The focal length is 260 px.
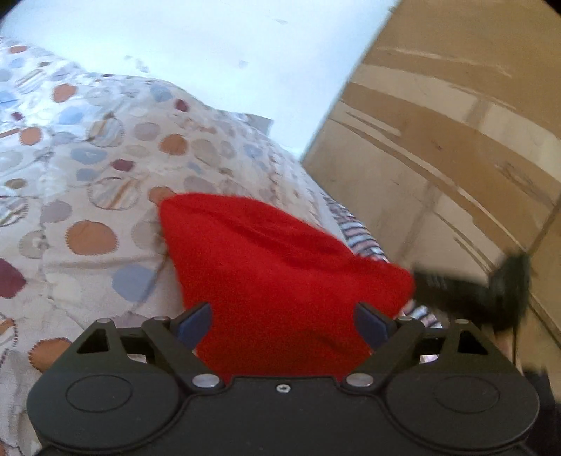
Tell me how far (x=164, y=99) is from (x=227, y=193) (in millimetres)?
299

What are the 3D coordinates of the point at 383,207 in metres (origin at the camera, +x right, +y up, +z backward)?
(0.396, 0.137, -0.989)

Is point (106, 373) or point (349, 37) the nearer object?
point (106, 373)

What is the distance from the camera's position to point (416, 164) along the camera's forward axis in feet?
2.89

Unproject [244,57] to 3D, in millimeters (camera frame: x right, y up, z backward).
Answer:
(-200, 959, -1102)

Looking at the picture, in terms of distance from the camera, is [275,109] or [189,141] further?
[275,109]

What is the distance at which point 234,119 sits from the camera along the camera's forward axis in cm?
70.3

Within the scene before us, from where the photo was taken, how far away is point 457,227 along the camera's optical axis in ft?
2.31

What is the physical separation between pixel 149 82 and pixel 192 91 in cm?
74.3

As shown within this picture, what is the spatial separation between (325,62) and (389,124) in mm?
593

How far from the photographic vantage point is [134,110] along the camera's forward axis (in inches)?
16.82

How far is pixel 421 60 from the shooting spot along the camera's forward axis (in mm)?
875

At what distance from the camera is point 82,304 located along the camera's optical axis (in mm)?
171

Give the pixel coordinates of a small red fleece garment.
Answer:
[281, 281]

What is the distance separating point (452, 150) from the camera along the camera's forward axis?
748 mm

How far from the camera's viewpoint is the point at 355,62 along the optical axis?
4.166ft

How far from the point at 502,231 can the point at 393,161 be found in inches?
21.38
